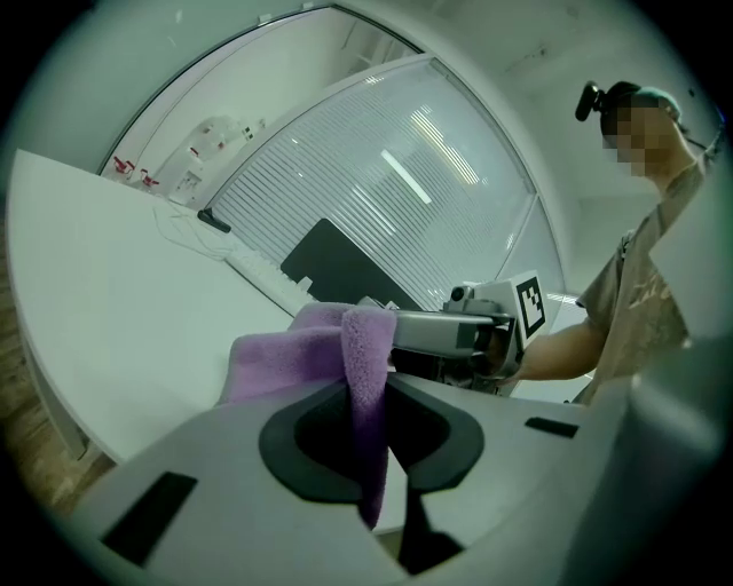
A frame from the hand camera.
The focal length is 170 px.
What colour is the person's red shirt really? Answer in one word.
Brown
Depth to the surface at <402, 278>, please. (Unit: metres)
0.730 m.
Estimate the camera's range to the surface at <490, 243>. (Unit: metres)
0.844 m.
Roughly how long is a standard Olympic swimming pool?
An Olympic swimming pool is 50 metres long.
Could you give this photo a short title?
Gripper Holding a Purple Towel
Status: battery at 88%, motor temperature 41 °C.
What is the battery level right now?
It's at 88%.
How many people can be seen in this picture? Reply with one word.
One
